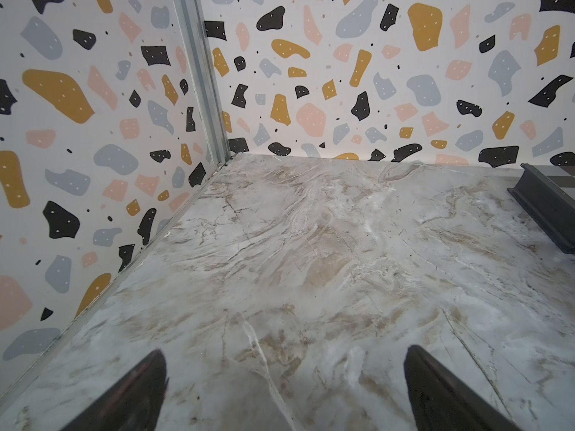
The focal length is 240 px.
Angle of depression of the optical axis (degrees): 36
